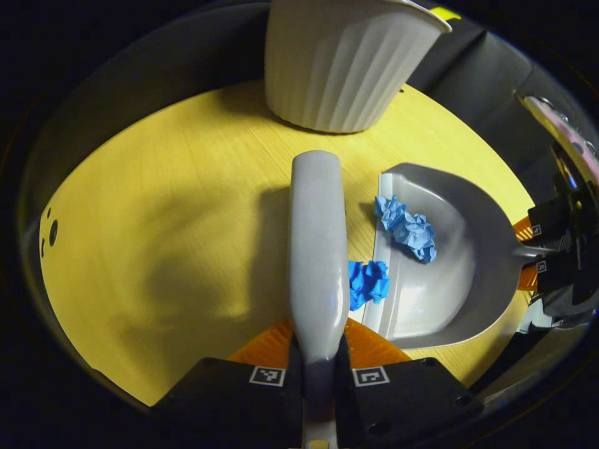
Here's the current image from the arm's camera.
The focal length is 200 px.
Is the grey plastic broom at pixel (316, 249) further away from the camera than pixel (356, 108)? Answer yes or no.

No

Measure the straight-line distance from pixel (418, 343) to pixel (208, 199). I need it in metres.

0.244 m

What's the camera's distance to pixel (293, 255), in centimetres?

10.6 cm

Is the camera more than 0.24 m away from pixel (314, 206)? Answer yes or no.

No

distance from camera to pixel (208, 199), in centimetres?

17.6 cm

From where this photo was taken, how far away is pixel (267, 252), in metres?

0.165 m

